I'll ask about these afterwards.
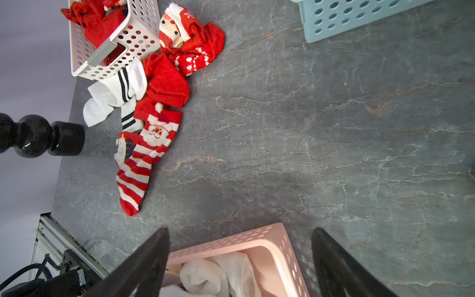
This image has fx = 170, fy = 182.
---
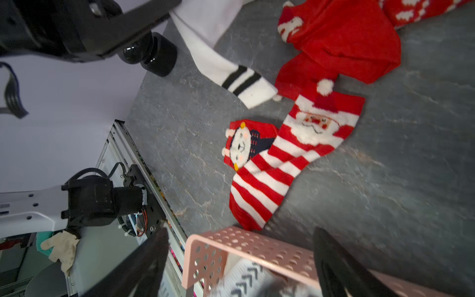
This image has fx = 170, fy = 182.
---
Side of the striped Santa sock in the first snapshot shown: left.
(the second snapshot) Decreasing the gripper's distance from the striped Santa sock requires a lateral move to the right.
